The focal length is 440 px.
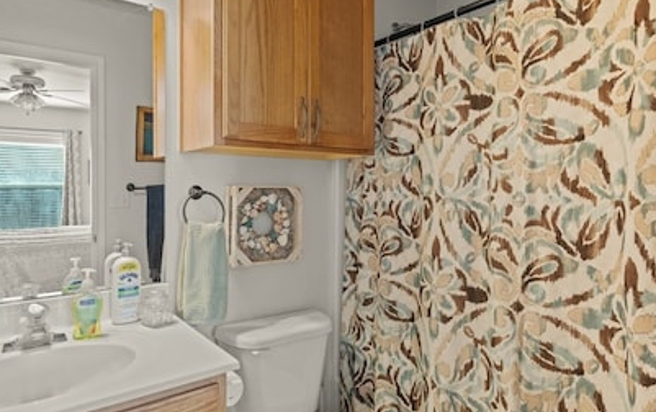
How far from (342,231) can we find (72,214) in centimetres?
114

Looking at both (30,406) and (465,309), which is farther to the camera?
(465,309)

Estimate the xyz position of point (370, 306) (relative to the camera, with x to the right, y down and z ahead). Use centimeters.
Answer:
(18, 44, 196)

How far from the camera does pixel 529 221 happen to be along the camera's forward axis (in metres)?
1.41

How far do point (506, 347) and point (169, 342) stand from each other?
41.9 inches

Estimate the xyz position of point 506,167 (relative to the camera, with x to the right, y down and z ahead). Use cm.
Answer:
(57, -13, 146)

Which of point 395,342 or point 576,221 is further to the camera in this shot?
point 395,342

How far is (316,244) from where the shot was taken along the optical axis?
6.73 ft

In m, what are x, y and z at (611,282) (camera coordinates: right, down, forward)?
(0.76, 0.20, 1.23)

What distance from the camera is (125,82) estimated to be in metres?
1.51

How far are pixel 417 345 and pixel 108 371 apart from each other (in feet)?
3.66

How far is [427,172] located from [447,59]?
1.37 ft

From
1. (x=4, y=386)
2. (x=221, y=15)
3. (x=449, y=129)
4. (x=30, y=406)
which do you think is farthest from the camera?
(x=449, y=129)

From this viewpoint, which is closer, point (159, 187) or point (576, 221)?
point (576, 221)

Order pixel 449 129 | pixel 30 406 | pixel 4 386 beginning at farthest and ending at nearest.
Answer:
pixel 449 129, pixel 4 386, pixel 30 406

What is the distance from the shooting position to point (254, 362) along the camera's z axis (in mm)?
1615

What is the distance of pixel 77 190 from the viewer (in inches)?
56.1

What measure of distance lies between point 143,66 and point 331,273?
47.2 inches

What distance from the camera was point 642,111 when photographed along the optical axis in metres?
1.16

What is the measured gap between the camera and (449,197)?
5.37 ft

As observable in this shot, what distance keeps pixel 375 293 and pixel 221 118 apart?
102cm

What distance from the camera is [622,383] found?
1218 millimetres

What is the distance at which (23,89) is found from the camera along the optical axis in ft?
4.38
